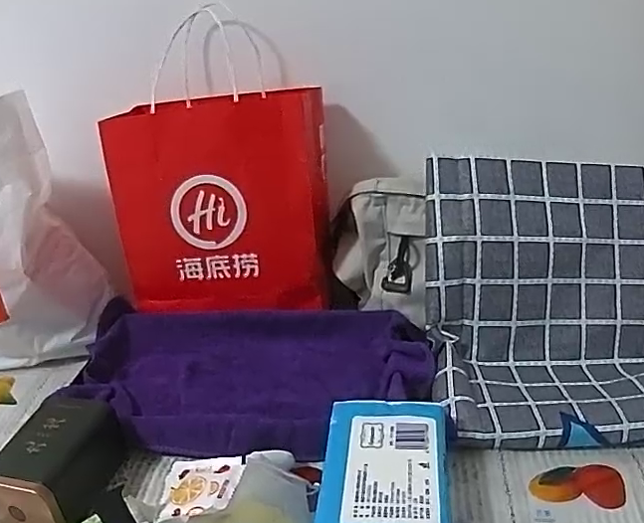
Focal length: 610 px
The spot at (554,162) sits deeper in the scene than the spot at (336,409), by 0.134 metres.
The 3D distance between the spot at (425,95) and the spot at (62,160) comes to 0.477 metres.
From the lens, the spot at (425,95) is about 0.724 metres away.
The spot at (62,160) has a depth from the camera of 0.778 metres.
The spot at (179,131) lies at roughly 0.634 metres from the camera.
